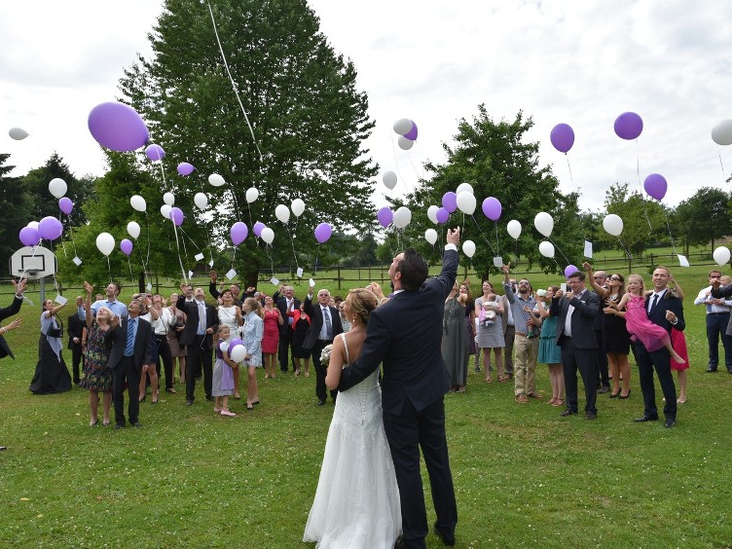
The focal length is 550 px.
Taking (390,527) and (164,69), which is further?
(164,69)

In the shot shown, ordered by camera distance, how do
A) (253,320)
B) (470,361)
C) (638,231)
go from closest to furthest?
(253,320) < (470,361) < (638,231)

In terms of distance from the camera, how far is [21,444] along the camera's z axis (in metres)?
7.19

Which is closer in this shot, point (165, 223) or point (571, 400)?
point (571, 400)

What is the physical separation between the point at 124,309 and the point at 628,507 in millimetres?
8764

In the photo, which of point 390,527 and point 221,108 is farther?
point 221,108

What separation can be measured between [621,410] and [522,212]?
12.9m

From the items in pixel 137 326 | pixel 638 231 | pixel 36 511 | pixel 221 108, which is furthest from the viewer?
pixel 638 231

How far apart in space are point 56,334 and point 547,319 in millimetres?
9270

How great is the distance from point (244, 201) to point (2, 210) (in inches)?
1704

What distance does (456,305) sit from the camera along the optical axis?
9.94m

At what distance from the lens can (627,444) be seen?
21.7 feet

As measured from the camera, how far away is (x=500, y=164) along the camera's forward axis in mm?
22007

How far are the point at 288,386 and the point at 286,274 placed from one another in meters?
14.4

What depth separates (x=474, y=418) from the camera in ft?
26.6

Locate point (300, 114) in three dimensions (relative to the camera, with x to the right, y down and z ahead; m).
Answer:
(-2.36, -5.73, 19.62)

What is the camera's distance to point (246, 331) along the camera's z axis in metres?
10.1

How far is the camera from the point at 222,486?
5.49 meters

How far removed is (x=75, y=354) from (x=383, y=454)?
9.75 meters

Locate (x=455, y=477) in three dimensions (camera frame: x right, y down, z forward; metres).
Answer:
(0.90, 2.06, 5.63)

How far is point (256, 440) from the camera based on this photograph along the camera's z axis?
7217 mm

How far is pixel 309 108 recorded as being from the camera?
20.1m

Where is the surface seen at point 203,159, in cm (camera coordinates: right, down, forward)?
(-589, -419, 1980)
